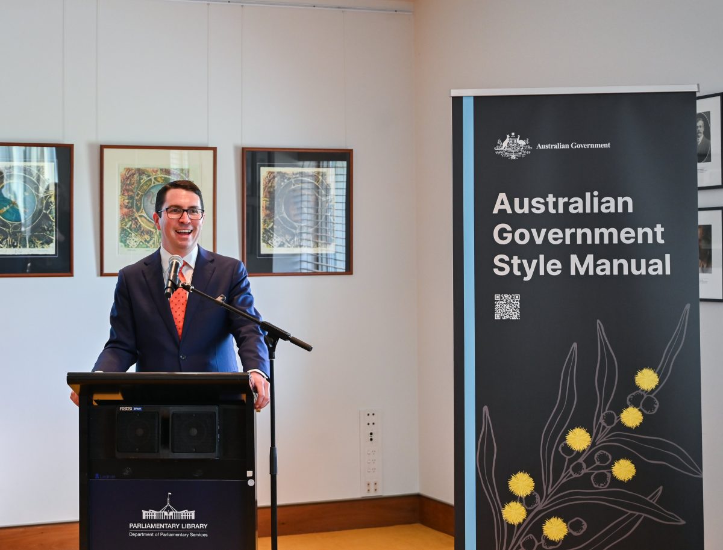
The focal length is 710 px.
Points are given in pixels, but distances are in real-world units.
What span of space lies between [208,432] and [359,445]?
2248 mm

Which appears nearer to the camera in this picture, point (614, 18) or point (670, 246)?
point (670, 246)

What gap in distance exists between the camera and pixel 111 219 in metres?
3.86

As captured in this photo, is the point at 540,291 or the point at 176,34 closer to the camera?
the point at 540,291

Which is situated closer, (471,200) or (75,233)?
(471,200)

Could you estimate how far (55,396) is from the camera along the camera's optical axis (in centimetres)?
380

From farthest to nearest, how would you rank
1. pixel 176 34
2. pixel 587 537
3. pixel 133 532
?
pixel 176 34 → pixel 587 537 → pixel 133 532

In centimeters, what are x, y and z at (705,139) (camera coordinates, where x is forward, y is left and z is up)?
(307, -149, 59)

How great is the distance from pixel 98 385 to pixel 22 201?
2166 millimetres

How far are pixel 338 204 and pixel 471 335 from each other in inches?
65.9

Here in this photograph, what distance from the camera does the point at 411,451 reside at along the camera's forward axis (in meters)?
4.24

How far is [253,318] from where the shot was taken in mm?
2367

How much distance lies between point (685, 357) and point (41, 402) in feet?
10.4

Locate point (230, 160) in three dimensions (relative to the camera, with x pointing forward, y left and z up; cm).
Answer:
(402, 74, 65)

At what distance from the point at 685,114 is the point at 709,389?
1227mm

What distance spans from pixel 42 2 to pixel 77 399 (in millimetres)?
2576

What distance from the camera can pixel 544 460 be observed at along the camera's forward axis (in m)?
2.65

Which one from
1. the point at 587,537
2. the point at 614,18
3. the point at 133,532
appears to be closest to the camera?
the point at 133,532

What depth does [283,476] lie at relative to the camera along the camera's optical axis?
4.07 m

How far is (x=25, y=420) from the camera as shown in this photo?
3.77 meters

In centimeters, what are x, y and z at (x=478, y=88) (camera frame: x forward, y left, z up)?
(395, -65, 104)

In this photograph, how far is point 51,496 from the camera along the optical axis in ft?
12.4

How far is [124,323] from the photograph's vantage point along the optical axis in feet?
8.72
